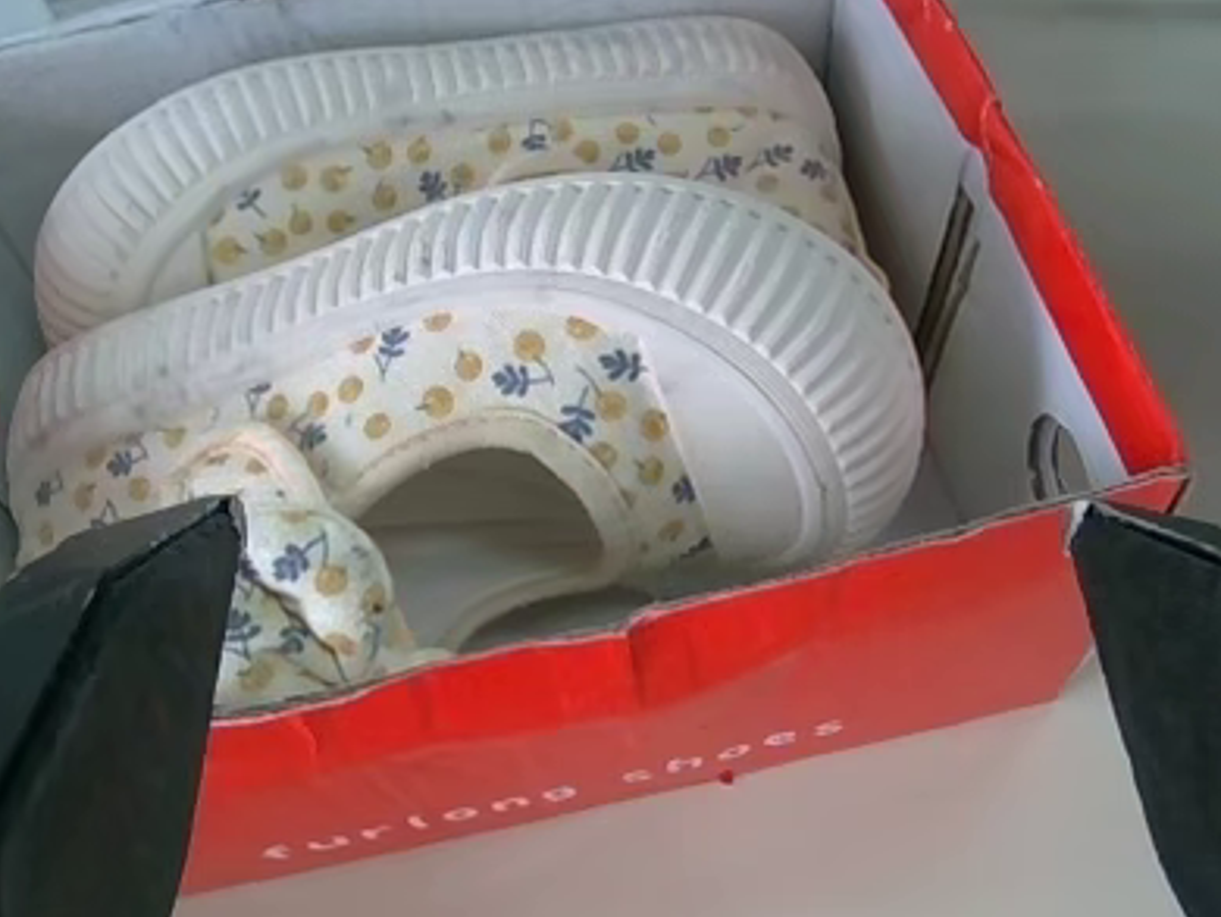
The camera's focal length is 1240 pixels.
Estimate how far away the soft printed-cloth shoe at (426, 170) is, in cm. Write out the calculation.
Physical span ≈ 15.8 cm
Opposite edges: (49, 212), (834, 126)
Span in the image = √((834 - 49)² + (212 - 126)²) = 790 px
Depth = focal length · physical span / span in the image = 1240 · 15.8 / 790 = 24.8 cm
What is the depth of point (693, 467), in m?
0.199
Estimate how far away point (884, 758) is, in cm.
22.8
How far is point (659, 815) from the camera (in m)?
0.228
